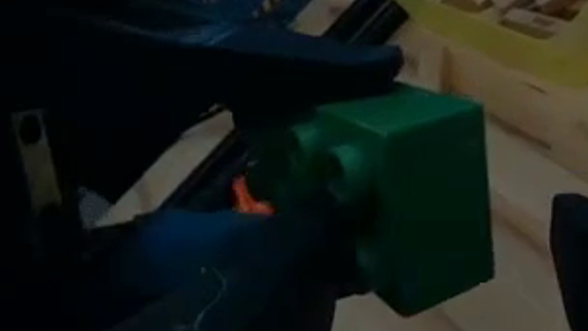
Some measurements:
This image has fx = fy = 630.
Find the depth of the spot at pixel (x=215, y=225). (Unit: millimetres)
160 millimetres

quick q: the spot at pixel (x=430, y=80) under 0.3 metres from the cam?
no

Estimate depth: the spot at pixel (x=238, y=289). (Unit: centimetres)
7.3 centimetres

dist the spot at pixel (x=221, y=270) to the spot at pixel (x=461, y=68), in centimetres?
52.5 centimetres

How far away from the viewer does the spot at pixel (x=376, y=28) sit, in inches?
25.9 inches

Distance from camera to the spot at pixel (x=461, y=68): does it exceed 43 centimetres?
yes

